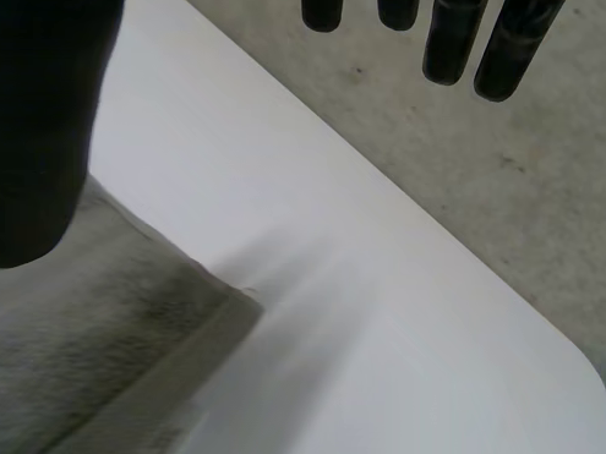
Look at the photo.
In this image, the depth of the point at (x=553, y=34) is roughly 48 centimetres.
The distance between the camera and the point at (x=536, y=368) comes out to 47 centimetres.
Taking depth into account, the point at (x=553, y=34) and the point at (x=578, y=103) are 7 centimetres apart.
How much farther the point at (x=591, y=357) is than the point at (x=446, y=297) from the camera: 9 centimetres.
A string stretched from the point at (x=446, y=297) to the point at (x=566, y=323) would measure 20 centimetres.
Of the point at (x=578, y=103) and the point at (x=566, y=323), the one farther from the camera is the point at (x=566, y=323).
